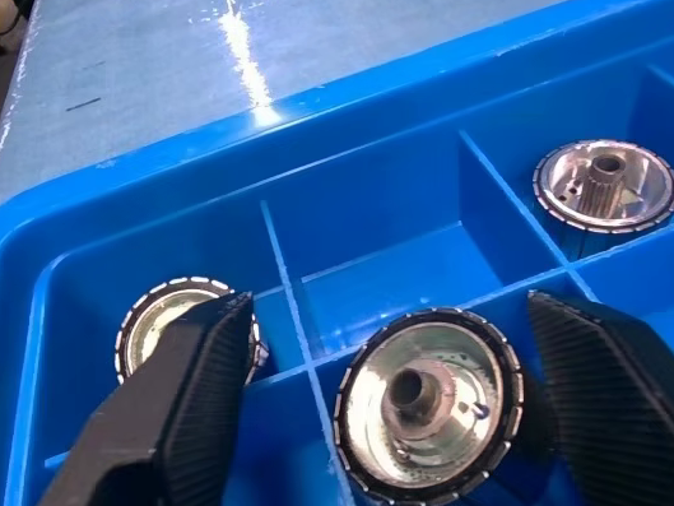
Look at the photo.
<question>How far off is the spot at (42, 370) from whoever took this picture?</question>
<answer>about 0.109 meters</answer>
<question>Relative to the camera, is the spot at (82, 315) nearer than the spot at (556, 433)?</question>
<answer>nope</answer>
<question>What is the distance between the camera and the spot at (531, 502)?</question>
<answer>about 0.099 meters</answer>
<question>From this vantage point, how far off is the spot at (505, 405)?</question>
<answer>about 0.091 meters</answer>
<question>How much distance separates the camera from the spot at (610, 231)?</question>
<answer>about 0.128 meters</answer>
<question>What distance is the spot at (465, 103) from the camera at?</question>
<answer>about 0.136 meters</answer>
